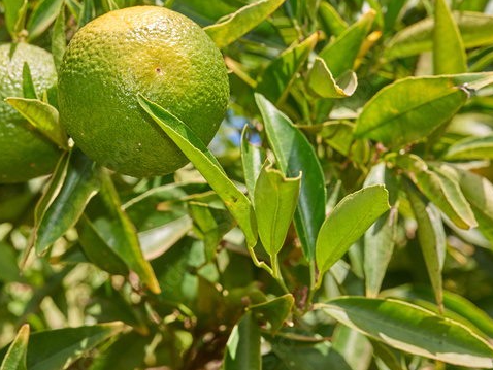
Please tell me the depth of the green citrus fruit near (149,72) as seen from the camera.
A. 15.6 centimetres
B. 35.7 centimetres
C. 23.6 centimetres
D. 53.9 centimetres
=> B
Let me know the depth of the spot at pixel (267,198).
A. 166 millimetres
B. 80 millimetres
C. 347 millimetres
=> C
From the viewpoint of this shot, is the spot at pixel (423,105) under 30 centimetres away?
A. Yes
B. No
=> B
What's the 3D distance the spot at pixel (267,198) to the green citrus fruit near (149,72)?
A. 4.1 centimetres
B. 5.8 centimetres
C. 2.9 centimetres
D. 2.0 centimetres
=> B
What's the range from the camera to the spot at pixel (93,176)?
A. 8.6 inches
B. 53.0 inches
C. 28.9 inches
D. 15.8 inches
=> D
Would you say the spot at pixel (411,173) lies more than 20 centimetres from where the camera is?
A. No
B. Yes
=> B
